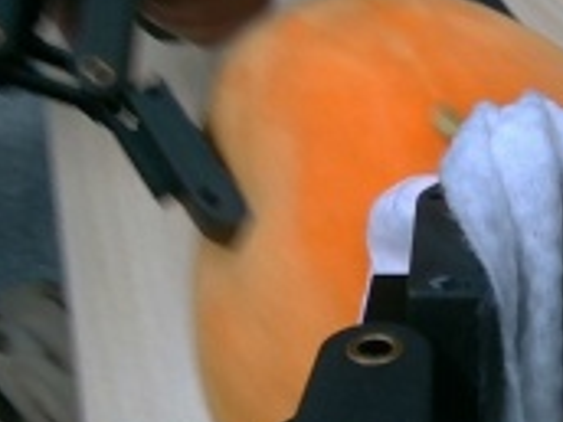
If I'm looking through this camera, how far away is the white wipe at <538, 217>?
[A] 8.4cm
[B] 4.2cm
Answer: [A]
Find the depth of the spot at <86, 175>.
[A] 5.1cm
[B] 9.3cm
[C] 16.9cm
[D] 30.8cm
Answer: [D]
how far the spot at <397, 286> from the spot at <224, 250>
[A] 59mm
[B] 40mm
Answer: [A]
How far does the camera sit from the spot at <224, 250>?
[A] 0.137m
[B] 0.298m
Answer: [A]
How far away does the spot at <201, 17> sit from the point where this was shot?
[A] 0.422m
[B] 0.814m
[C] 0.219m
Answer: [C]
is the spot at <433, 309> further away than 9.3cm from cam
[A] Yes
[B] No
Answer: [B]
